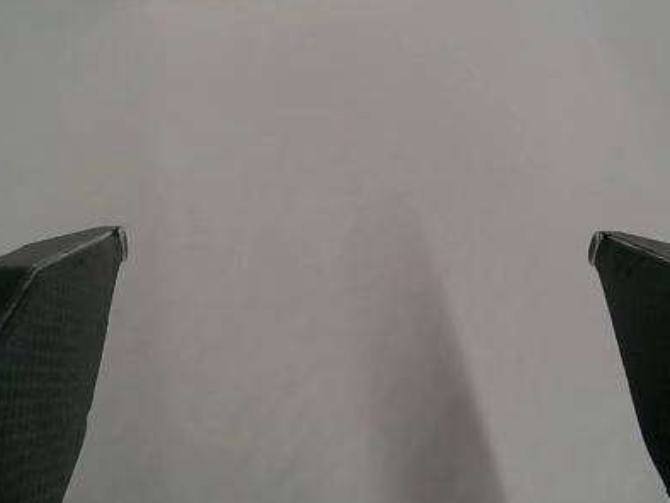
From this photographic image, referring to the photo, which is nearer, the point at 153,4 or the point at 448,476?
the point at 448,476

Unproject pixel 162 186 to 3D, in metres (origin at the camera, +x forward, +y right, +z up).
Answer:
(0.146, -0.038, 0.014)

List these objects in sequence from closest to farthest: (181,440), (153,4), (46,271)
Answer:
(46,271)
(181,440)
(153,4)

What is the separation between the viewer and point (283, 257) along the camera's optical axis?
0.467 feet

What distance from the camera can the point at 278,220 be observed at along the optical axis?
14.7cm

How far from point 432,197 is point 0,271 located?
0.345 ft

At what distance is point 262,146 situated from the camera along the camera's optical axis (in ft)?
0.517

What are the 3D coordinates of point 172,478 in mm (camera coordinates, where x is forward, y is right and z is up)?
(115, -28, -39)

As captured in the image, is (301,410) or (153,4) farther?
(153,4)

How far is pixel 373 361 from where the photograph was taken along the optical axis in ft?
0.440

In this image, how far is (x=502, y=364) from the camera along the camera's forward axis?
0.139 metres

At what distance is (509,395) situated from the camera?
0.136m

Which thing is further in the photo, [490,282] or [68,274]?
[490,282]

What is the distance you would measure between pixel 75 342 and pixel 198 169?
76mm

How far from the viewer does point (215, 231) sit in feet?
0.467

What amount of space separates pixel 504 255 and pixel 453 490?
0.053 metres

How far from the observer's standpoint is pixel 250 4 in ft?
0.607

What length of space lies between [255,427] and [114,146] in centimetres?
7.1

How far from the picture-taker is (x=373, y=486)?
0.123 meters

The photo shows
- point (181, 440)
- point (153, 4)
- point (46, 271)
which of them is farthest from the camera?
point (153, 4)

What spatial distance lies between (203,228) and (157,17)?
0.226ft

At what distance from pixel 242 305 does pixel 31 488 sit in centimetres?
6.9

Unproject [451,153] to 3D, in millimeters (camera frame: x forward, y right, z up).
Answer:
(166, 29, 24)
